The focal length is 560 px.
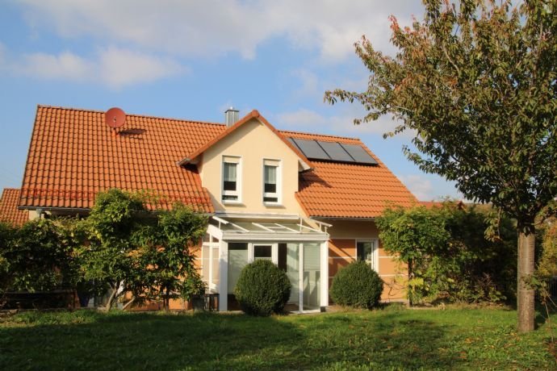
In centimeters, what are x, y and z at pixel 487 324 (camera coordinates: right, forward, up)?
(525, 1392, -349)

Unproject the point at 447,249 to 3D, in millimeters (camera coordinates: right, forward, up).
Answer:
(5741, 18844, -2179)

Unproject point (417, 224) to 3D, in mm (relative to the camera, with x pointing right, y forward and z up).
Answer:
(4559, 18172, -1282)

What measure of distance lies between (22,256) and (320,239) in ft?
29.2

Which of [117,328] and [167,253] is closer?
[117,328]

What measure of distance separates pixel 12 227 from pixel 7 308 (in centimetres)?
229

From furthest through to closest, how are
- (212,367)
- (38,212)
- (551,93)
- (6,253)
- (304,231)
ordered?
1. (304,231)
2. (38,212)
3. (6,253)
4. (551,93)
5. (212,367)

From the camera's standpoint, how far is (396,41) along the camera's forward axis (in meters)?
12.4

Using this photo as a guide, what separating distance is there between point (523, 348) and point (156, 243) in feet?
30.8

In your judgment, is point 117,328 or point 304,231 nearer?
point 117,328

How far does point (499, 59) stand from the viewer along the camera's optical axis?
1114cm

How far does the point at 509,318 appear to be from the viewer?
15.1 m

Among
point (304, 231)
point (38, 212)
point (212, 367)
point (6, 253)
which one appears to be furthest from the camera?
point (304, 231)

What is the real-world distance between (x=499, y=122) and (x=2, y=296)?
40.5 ft

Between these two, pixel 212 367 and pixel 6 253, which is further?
pixel 6 253

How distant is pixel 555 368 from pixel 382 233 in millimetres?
10103

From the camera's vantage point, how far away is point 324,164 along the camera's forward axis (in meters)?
23.2

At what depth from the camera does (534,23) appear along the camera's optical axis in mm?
11039

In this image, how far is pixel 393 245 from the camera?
1839 cm

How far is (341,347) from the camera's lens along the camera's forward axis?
10586 millimetres

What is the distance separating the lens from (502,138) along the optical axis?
37.0ft

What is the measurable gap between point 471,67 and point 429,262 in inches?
356

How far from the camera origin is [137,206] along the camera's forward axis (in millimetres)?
15125
